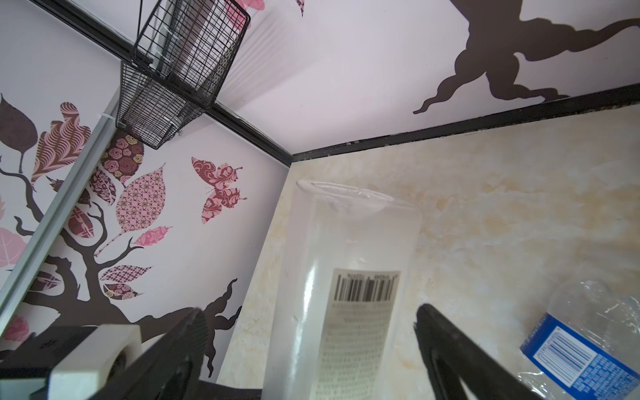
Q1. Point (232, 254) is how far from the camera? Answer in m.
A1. 0.686

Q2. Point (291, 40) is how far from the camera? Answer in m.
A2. 0.383

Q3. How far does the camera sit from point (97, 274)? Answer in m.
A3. 0.495

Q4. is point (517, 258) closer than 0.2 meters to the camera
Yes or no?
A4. No.

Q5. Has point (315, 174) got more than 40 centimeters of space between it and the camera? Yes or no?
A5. Yes.

